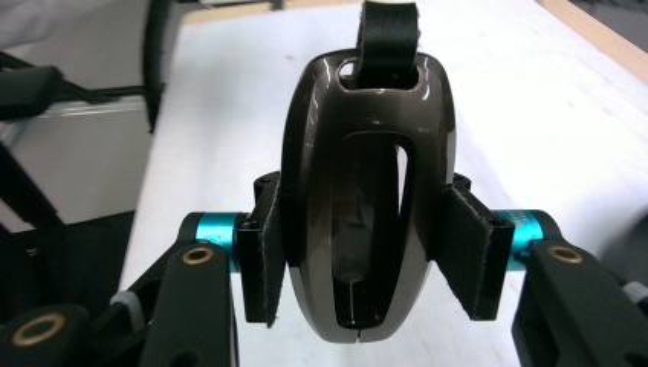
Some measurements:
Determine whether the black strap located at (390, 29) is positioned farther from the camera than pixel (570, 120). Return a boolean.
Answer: False
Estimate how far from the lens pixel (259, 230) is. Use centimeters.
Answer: 7.1 centimeters or so.
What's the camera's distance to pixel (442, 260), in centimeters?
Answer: 9.0 centimeters from the camera.
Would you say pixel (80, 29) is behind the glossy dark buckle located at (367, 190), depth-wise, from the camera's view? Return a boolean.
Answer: True
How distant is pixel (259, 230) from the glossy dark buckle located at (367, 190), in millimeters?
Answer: Approximately 30 millimeters.
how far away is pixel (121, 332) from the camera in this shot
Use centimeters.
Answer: 6.1 centimeters.
